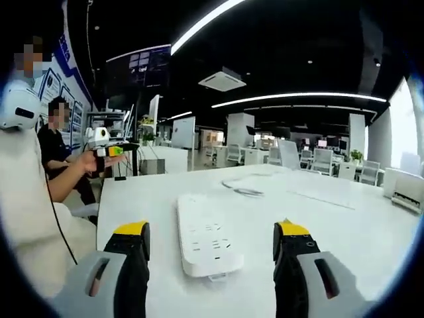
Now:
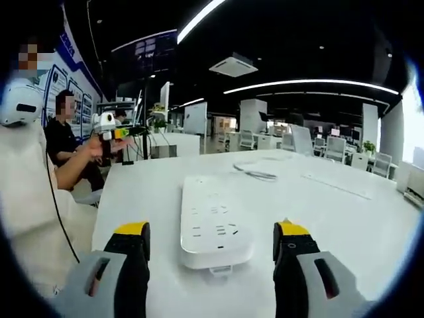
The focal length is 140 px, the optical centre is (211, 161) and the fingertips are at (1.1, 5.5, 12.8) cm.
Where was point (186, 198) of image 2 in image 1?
[182, 216]
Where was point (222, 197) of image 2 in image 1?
[215, 215]
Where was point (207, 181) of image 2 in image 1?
[199, 200]
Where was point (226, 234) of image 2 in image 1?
[220, 247]
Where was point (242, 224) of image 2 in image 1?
[233, 239]
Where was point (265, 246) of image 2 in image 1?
[255, 257]
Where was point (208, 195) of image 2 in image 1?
[201, 214]
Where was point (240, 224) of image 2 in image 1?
[231, 239]
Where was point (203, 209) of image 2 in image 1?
[199, 227]
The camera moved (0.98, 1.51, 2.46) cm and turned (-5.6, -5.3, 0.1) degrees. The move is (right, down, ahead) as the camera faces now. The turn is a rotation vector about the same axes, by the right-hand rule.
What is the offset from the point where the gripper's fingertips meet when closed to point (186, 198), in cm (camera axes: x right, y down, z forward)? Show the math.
Match in image 1: (182, 216)
Lens distortion: too large to triangulate
Depth by eye ≈ 19.8 cm
Right of the camera ≈ -3.7 cm
Down from the camera ≈ 5.4 cm
Offset = (right, down, depth) − fingertips = (-3.7, 5.4, 19.8) − (1.1, 5.5, 12.8) = (-4.8, -0.1, 7.0) cm
Between the fingers? no
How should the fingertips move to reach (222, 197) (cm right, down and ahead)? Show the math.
Match in image 1: (215, 215)
Lens distortion: small
Corrected for the turn = (215, 215) rotated by (5.6, 5.3, -0.1) degrees = (228, 200)
Parallax in x = 228 − 222 = 6 px, too small to triangulate
Depth by eye ≈ 20.6 cm
Right of the camera ≈ 1.7 cm
Down from the camera ≈ 5.5 cm
Offset = (right, down, depth) − fingertips = (1.7, 5.5, 20.6) − (1.1, 5.5, 12.8) = (0.6, 0.0, 7.8) cm
Between the fingers? no
